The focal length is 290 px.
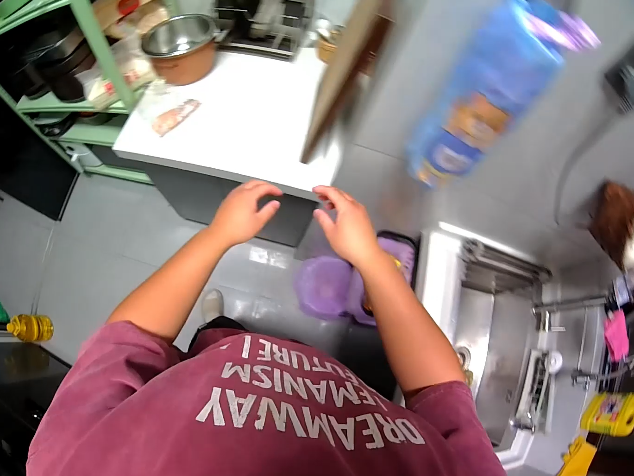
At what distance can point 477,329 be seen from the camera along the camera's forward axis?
883 millimetres

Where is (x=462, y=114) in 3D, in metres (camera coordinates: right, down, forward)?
(0.150, -0.125, 0.244)

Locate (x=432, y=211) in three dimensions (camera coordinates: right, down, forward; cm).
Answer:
(30.7, -7.0, 71.1)

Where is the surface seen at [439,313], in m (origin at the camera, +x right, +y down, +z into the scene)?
(0.314, 0.187, 0.662)

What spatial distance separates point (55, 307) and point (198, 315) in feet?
2.81

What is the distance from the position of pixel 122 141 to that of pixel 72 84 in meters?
0.33

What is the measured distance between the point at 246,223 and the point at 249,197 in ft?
0.14

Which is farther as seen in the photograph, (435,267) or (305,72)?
(305,72)

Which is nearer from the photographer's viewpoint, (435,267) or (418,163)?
(418,163)

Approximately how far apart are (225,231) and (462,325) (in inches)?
34.83

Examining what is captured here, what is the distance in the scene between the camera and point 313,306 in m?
1.12

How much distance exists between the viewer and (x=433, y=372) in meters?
0.32

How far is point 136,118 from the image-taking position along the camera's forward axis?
2.087 ft

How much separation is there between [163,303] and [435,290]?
61.7 centimetres

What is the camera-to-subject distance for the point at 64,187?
111.1cm

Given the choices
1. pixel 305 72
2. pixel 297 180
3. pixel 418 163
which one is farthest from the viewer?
pixel 305 72

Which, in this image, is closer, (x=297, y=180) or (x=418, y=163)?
(x=418, y=163)

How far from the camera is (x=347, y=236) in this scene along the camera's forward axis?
1.327ft

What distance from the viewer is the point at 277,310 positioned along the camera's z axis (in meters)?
1.41

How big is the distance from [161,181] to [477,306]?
4.036 feet

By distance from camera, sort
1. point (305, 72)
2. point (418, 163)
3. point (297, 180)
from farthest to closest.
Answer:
1. point (305, 72)
2. point (297, 180)
3. point (418, 163)

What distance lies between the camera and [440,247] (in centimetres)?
69.8

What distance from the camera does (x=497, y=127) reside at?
0.24m
